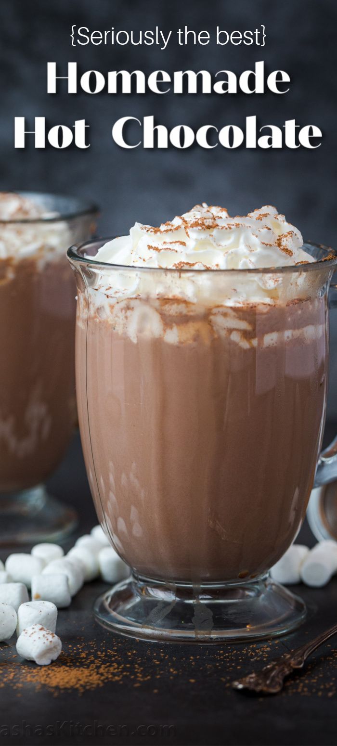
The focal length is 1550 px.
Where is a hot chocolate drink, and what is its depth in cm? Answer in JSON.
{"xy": [201, 393], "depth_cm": 50.0}
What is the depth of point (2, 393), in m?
0.621
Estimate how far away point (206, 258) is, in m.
0.503
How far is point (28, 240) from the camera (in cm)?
61.1
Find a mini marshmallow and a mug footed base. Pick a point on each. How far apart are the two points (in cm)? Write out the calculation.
Mini marshmallow: at (39, 644), depth ≈ 49.8 cm
Mug footed base: at (200, 610), depth ≈ 52.6 cm
Gap in the image plane ≈ 5.3 cm
Depth gap = 52.6 − 49.8 = 2.8 cm
Distance = √(gap in the image plane² + depth gap²) = √(5.3² + 2.8²) = 6.0 cm
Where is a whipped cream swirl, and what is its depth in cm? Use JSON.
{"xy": [209, 242], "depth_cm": 50.6}
